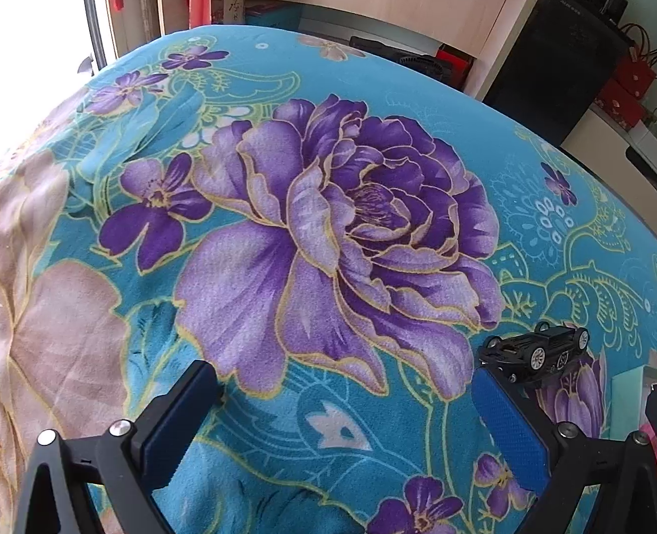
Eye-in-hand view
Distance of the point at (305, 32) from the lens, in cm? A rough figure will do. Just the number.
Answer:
122
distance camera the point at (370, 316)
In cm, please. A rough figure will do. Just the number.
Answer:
14
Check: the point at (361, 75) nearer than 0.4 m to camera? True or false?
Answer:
true
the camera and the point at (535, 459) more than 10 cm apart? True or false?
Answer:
false
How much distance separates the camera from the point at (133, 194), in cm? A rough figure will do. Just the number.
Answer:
14
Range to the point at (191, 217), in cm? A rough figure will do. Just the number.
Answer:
15
